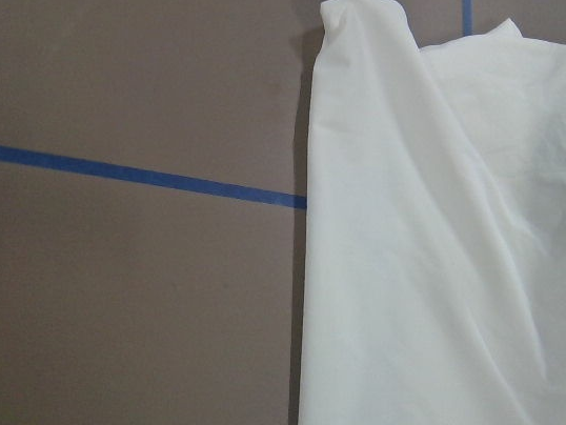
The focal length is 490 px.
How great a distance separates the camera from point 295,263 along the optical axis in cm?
34.7

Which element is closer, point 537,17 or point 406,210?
point 406,210

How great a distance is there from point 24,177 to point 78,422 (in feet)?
0.50

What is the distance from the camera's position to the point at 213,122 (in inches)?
13.91

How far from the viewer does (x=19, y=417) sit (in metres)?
0.28

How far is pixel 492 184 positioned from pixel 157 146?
27.3cm

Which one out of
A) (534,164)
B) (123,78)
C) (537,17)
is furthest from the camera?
(537,17)

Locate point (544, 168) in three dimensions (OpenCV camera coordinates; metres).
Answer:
(0.231, -0.039, 0.434)

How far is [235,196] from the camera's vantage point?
0.34 metres

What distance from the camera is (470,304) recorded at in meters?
0.38

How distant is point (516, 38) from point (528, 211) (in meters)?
0.17

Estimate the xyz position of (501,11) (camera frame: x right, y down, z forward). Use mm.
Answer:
(208, -192, 469)

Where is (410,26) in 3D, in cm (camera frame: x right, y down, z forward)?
(11.3, -16.4, 43.3)

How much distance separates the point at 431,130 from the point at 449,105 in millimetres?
34

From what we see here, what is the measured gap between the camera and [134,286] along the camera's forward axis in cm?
31.2

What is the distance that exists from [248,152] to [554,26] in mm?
350

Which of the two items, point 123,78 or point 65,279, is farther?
point 123,78

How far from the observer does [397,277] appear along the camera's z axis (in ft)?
1.19

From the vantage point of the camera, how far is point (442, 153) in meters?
0.40

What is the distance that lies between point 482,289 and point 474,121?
145 millimetres

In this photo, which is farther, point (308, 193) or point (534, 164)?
point (534, 164)

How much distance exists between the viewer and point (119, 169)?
1.068 ft

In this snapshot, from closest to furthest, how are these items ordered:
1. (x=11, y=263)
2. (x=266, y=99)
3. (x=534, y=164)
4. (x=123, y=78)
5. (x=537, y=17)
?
(x=11, y=263) < (x=123, y=78) < (x=266, y=99) < (x=534, y=164) < (x=537, y=17)
